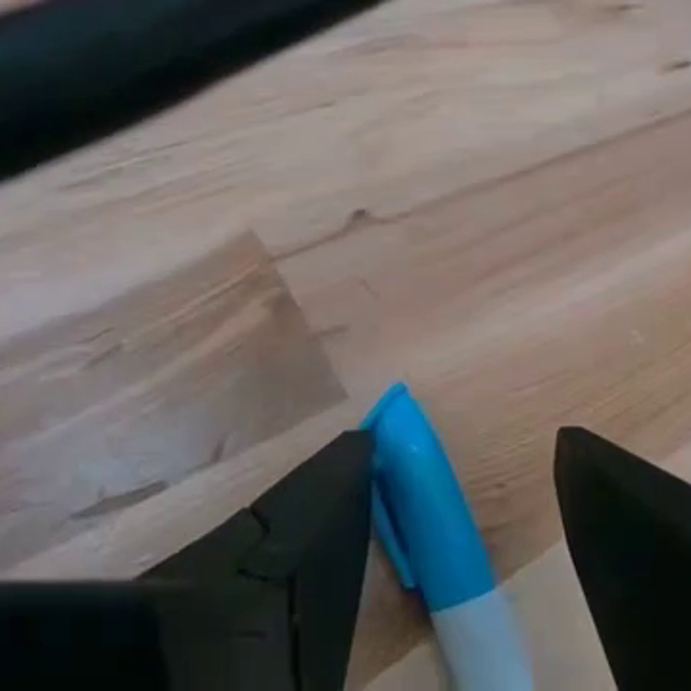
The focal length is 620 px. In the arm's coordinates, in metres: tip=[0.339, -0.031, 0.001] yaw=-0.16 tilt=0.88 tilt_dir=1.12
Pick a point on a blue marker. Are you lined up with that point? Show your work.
Blue marker: at (428, 528)
Spot straight below the gripper: (450, 474)
Gap right in the image: about -0.008 m
Gap up in the image: about -0.012 m
Image right, in the arm's axes = (cos(yaw), sin(yaw)) = (cos(-0.16), sin(-0.16)) = (0.987, -0.159)
Image up, in the arm's axes = (-sin(yaw), cos(yaw)) = (0.159, 0.987)
Move = gap right * image right + gap up * image up = -0.008 * (0.987, -0.159) + (-0.012) * (0.159, 0.987) = (-0.010, -0.011) m
Goal = tip + move = (0.339, -0.031) + (-0.010, -0.011) = (0.329, -0.042) m
Distance to move = sqrt((-0.010)^2 + (-0.011)^2) = 0.015 m
Lined up (within 0.02 m)? 0.015 < 0.02, so yes
